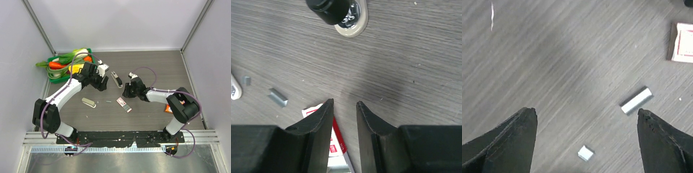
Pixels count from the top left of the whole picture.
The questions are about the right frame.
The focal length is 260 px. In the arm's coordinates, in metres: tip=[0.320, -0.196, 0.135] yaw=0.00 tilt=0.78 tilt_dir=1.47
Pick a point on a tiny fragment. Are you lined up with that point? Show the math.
Tiny fragment: pixel (586, 152)
Spot straight below the gripper: (574, 87)
Gap right in the picture ≈ 0.013 m
Gap up in the picture ≈ -0.071 m
Picture right, in the arm's axes = (cos(yaw), sin(yaw)) = (cos(0.00), sin(0.00)) = (1.000, 0.000)
Picture up, in the arm's axes = (-sin(yaw), cos(yaw)) = (0.000, 1.000)
Move = gap right × picture right + gap up × picture up = 0.013 × (1.000, 0.000) + (-0.071) × (0.000, 1.000) = (0.013, -0.071) m
Goal = tip + move = (0.320, -0.196) + (0.013, -0.071) = (0.333, -0.267) m
Length of the move = √(0.013² + (-0.071)²) = 0.072 m
Lined up (within 0.02 m)? 0.072 ≥ 0.02, so no
